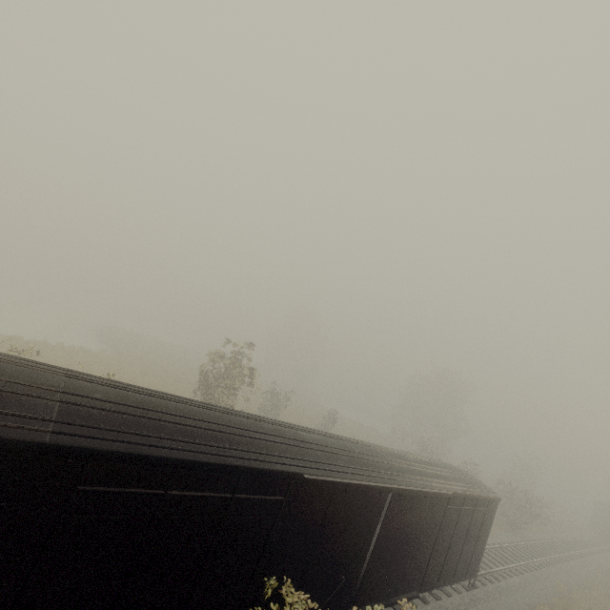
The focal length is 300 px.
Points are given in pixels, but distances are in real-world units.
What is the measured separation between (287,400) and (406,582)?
2129cm

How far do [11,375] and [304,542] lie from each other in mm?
6897

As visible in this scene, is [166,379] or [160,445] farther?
[166,379]

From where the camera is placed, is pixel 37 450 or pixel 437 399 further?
pixel 437 399

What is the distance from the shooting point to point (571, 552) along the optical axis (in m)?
28.8

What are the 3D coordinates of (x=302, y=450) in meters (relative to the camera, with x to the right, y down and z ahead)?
(-0.06, 3.76, 7.88)

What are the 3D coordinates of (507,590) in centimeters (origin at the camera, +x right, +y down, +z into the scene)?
(1108, 1562, 1669)

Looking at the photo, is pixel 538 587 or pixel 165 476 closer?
pixel 165 476

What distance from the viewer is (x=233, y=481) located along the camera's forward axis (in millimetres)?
5859

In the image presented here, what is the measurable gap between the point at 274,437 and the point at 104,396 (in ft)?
13.0

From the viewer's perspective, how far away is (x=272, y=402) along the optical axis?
2938 cm

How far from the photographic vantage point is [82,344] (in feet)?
102

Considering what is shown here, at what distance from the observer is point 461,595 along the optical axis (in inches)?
556

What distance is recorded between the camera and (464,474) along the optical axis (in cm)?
1466

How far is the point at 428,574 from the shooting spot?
11078 mm

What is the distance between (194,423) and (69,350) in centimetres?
2592

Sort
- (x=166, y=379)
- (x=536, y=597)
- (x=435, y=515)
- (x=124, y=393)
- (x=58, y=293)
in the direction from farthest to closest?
(x=58, y=293) > (x=166, y=379) > (x=536, y=597) > (x=435, y=515) > (x=124, y=393)

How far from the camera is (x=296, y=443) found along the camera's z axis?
26.6ft

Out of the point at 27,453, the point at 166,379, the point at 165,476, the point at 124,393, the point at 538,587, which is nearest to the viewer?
the point at 27,453
